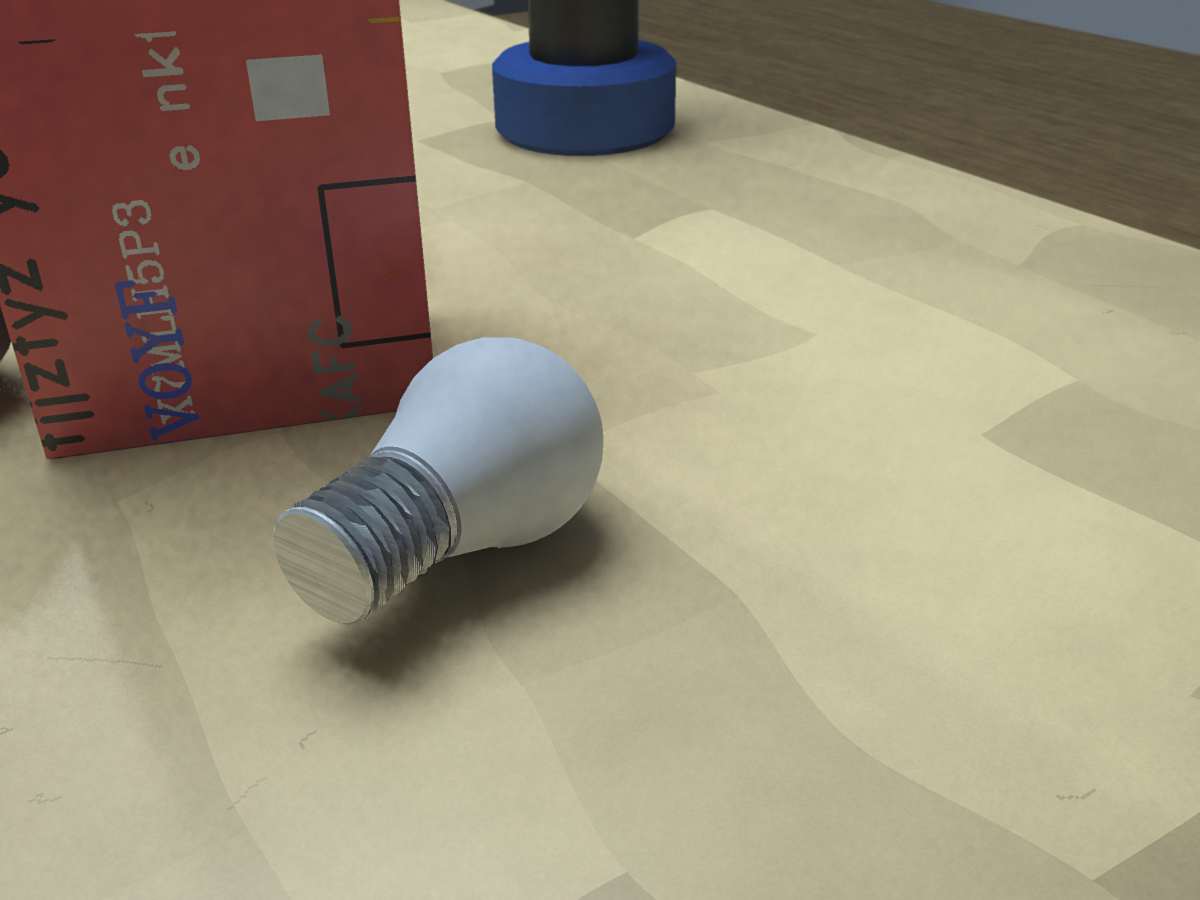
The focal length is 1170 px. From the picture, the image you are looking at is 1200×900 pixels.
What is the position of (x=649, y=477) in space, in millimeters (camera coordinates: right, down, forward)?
(12, 7, 288)

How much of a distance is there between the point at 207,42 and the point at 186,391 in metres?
0.087

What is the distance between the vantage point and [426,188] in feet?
1.567

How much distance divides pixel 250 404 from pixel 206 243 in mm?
45

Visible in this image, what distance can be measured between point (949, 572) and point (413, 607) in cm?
11.5

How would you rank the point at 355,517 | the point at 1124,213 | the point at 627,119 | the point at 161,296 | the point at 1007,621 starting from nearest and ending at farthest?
the point at 355,517
the point at 1007,621
the point at 161,296
the point at 627,119
the point at 1124,213

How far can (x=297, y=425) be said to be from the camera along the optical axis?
0.312 meters

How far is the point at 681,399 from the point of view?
0.322m

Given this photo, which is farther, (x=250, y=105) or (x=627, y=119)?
(x=627, y=119)

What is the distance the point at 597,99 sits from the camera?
496 mm

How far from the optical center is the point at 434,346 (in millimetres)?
352

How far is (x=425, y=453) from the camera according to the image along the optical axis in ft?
0.755

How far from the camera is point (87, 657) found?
0.234m

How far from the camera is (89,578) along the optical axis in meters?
0.256

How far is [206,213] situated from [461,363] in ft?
0.270

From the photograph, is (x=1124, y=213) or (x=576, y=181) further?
(x=1124, y=213)

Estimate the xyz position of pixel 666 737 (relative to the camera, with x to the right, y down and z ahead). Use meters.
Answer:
(0.012, 0.052, 0.213)

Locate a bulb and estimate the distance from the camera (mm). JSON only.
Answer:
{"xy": [448, 477], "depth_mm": 229}
